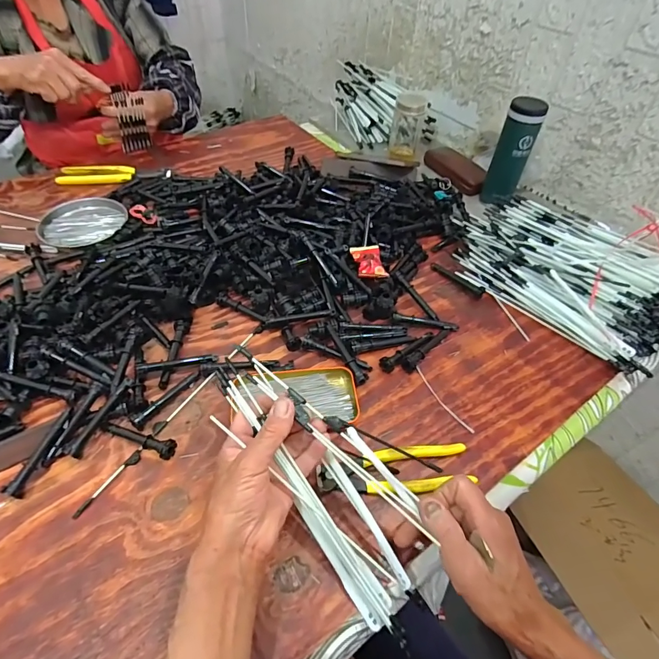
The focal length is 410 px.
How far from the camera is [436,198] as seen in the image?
2.660ft

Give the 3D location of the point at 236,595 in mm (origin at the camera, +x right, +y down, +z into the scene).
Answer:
(-68, 193, 296)

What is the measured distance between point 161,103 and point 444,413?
2.884 feet

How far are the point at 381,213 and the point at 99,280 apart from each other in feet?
1.53

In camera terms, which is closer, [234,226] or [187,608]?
[187,608]

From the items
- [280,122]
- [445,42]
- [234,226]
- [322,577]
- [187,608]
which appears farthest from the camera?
[280,122]

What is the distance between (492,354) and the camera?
0.56 meters

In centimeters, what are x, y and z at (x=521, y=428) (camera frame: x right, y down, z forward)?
(23.0, 11.9, 48.9)

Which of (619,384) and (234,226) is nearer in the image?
(619,384)

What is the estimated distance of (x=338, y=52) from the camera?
1.19 m

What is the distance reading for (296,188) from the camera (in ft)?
2.46

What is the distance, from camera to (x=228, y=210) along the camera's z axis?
0.70m

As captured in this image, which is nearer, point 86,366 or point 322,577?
point 322,577

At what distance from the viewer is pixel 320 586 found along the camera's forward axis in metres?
0.37

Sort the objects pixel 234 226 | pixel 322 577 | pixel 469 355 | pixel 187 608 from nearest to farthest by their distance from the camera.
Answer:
pixel 187 608, pixel 322 577, pixel 469 355, pixel 234 226

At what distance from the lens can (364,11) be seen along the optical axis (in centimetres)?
105.6

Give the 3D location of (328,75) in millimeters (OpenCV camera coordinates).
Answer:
(-2, -798, 1282)

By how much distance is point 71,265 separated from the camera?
62.8 centimetres

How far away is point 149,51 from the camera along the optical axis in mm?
1042

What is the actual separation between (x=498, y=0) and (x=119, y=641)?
1110 mm

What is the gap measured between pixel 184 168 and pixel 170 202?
0.534ft

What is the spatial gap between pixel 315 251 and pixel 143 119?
549mm

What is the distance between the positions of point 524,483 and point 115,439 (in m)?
0.46
